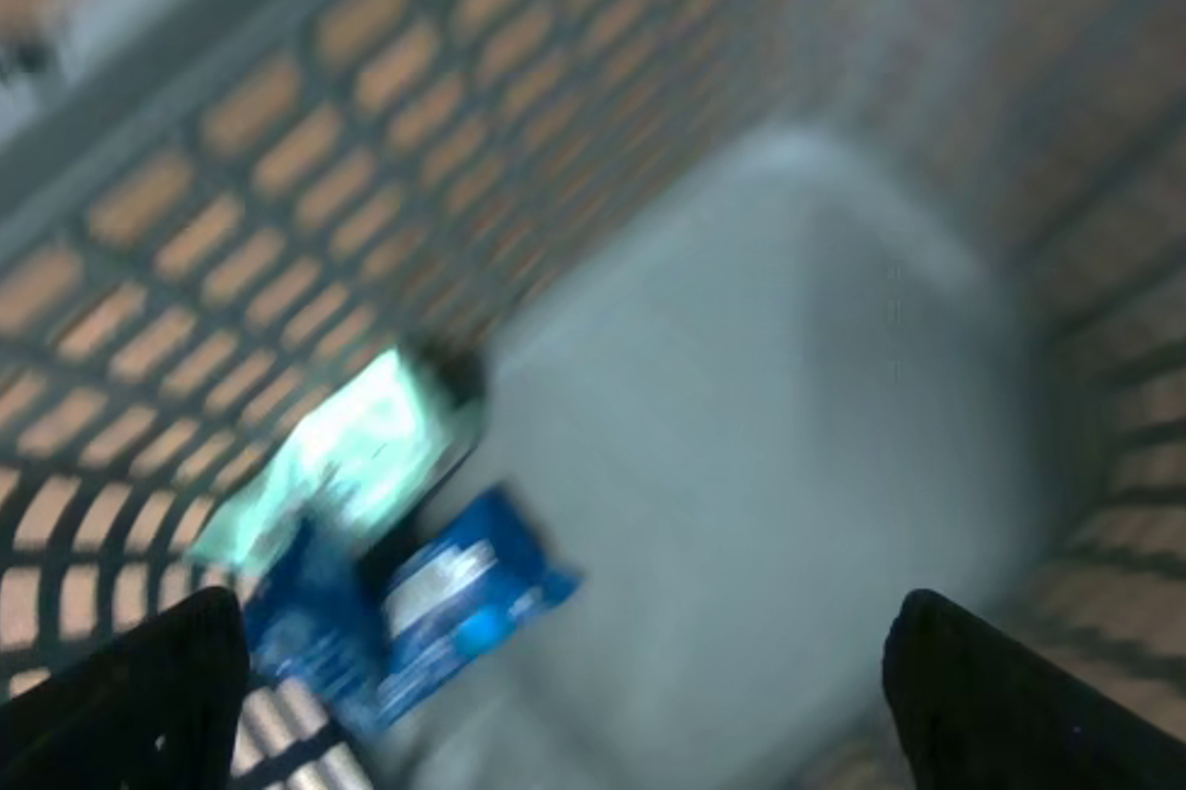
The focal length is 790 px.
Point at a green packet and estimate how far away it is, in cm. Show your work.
Position in the image: (386, 437)
Endpoints: (246, 573), (440, 380)
Size in pixels = sqrt((440 - 246)^2 + (573 - 380)^2) = 274 px
Actual size ≈ 11.1 cm
Distance from the camera = focal length * actual size / size in pixels = 790 * 11.1 / 274 = 32.0 cm
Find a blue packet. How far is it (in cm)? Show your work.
Position in the image: (374, 655)
Endpoints: (276, 675), (510, 506)
Size in pixels = sqrt((510 - 276)^2 + (675 - 506)^2) = 289 px
Actual size ≈ 11.7 cm
Distance from the camera = focal length * actual size / size in pixels = 790 * 11.7 / 289 = 32.0 cm
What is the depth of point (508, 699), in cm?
34.7
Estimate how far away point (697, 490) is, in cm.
35.2
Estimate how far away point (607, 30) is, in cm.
25.6
